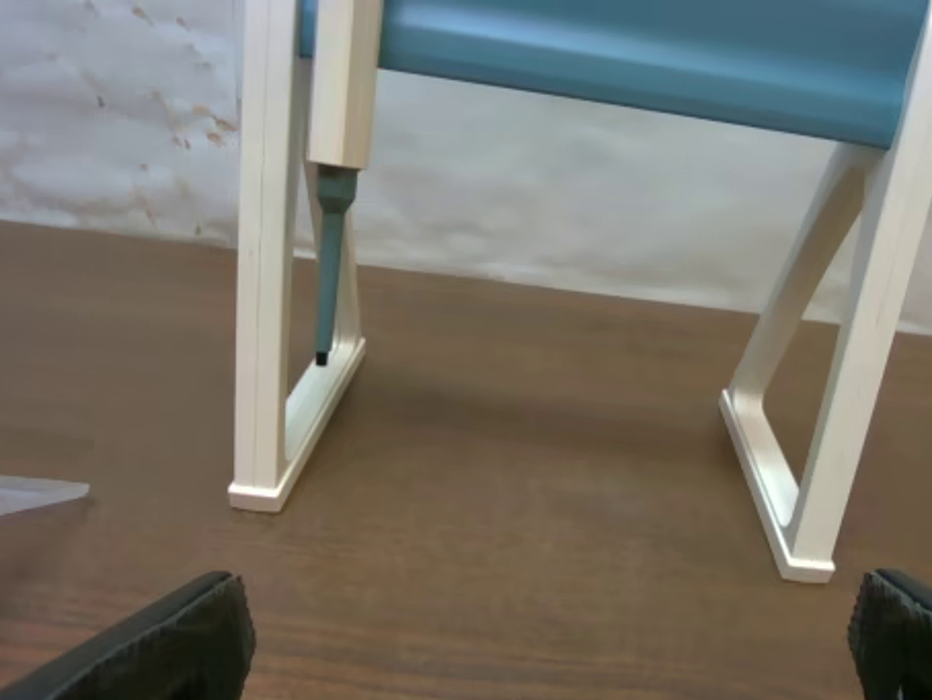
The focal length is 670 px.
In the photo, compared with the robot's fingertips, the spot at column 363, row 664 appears lower.
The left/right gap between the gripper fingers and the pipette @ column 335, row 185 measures 0.09 metres to the left.
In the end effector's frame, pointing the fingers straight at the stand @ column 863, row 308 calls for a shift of 0.14 metres to the right and 0.05 metres down.
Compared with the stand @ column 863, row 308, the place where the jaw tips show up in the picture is lower.
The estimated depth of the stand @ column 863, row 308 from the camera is 0.31 metres.
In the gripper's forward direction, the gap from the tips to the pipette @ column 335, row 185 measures 0.19 metres.
